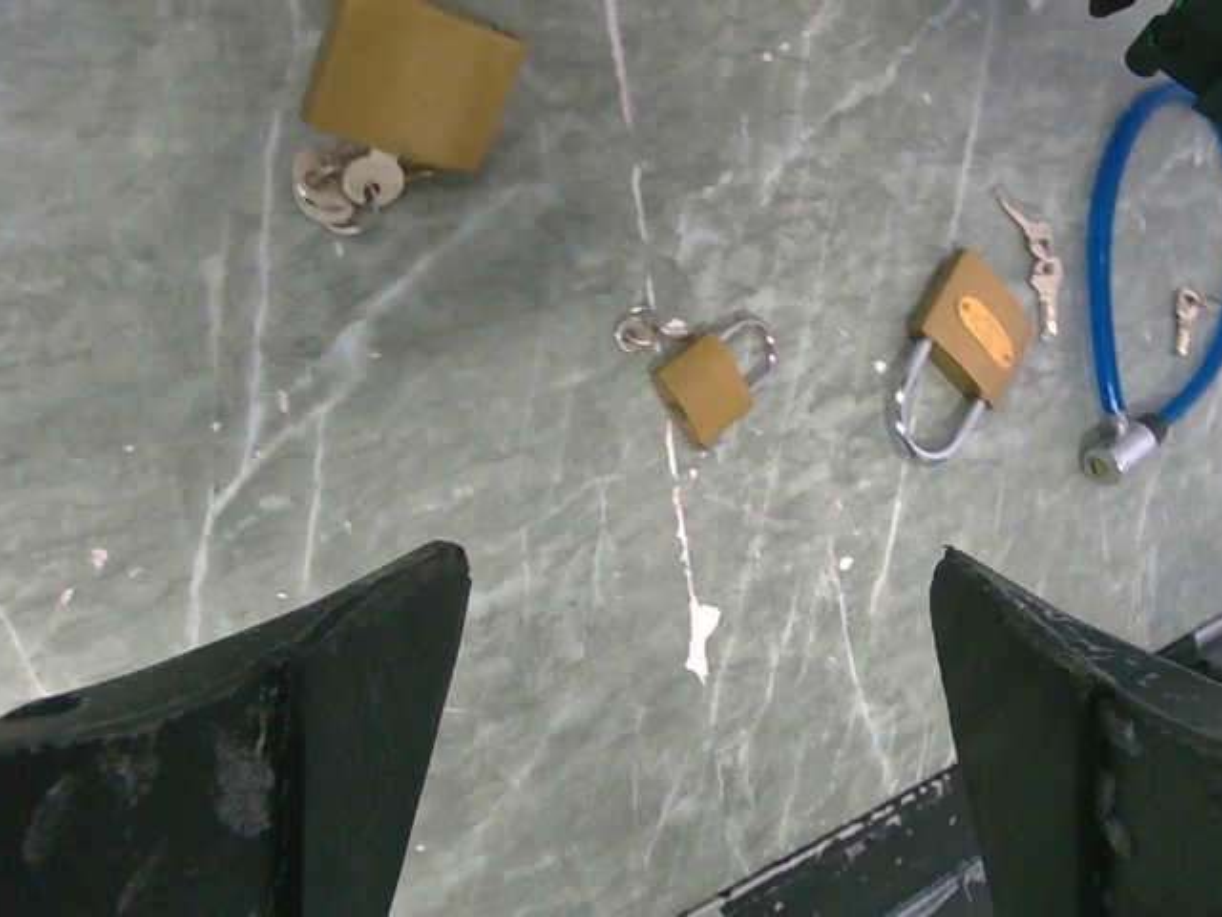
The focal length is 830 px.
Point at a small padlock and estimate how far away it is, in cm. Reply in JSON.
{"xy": [701, 383], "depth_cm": 32.8}
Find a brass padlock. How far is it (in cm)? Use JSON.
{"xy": [972, 323], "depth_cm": 40.3}
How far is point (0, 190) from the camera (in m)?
0.221
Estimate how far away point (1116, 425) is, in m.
0.481
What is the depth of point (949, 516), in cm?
43.2
